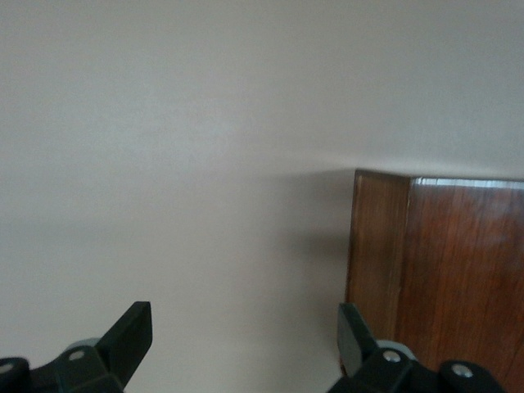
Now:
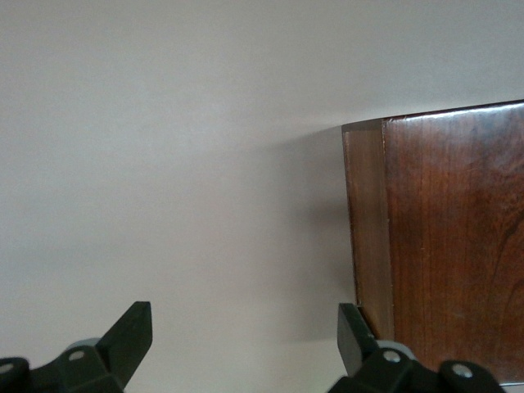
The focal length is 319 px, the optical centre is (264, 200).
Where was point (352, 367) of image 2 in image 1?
on the gripper
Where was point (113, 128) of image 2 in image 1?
[112, 128]
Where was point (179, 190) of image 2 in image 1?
[171, 206]
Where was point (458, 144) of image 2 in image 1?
[489, 218]
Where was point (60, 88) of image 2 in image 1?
[62, 77]
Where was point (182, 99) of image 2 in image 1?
[192, 111]
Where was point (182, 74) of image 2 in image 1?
[197, 85]
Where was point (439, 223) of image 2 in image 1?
[455, 301]
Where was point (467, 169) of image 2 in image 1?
[495, 246]
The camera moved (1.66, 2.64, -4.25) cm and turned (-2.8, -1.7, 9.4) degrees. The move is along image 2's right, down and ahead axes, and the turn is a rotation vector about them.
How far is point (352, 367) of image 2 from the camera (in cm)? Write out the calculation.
Match in image 1: it moves with the camera, so can't triangulate
Depth ≈ 13.0 cm
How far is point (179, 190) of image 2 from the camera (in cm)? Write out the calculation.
Match in image 1: (171, 206)
Lens distortion: small
With the camera's turn undone = (171, 206) rotated by (2.8, 1.7, -9.4) degrees = (182, 205)
Shift in y = 205 - 190 = 15 px
Pixels from centre = 205 - 200 = 5 px
Depth = (focal length * move down - pixels from centre * move ahead) / shift = (319 * 2.64 - 5 * (-4.25)) / 15 = (842.16 - (-21.25)) / 15 = 863.41 / 15 = 57.6 cm
